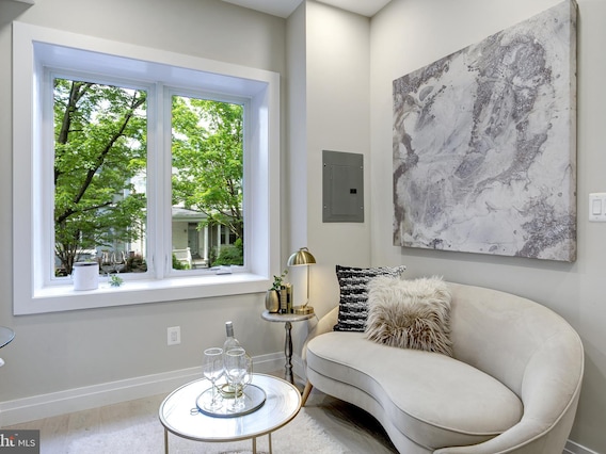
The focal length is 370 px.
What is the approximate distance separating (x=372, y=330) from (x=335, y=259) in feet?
2.75

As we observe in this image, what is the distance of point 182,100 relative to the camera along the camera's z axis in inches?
121

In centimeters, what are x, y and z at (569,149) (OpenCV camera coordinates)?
(124, -36, 173)

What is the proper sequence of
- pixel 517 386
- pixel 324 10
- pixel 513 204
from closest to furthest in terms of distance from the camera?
1. pixel 517 386
2. pixel 513 204
3. pixel 324 10

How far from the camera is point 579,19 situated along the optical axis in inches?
68.4

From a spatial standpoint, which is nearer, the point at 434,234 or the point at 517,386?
the point at 517,386

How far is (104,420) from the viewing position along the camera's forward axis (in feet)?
7.36

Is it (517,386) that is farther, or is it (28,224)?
(28,224)

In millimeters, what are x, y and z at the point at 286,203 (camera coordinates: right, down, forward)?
(-135, -196, 3066)

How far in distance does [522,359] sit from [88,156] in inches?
117

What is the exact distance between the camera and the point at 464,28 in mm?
2299

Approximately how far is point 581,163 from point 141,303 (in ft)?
8.75

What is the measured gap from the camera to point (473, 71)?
220 cm

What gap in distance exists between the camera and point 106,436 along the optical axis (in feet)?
6.78

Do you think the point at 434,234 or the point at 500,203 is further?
the point at 434,234

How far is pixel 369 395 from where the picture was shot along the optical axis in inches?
72.9

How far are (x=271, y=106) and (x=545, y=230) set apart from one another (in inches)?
83.3

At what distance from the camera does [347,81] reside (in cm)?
299

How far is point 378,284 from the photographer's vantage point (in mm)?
2288

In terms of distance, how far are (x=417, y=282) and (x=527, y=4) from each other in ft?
5.23

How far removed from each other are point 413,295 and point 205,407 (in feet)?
3.99

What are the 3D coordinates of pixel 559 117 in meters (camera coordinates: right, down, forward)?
(1.22, -0.52, 1.77)

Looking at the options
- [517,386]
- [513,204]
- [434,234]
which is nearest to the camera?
[517,386]
